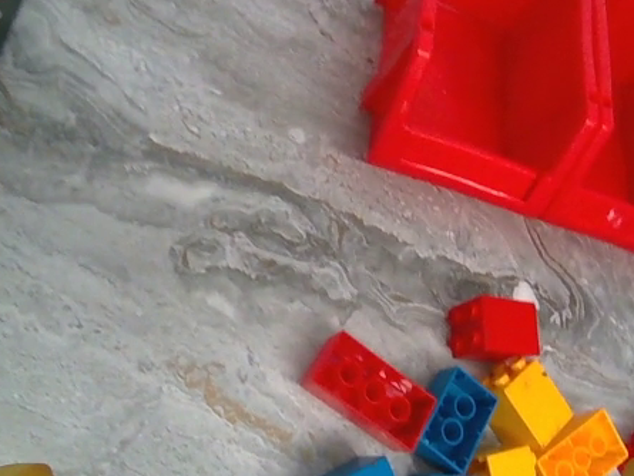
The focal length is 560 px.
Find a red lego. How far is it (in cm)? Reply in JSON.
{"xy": [366, 389], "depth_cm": 28.9}
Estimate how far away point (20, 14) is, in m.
0.29
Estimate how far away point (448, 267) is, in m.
0.35
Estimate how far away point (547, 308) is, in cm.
37.2
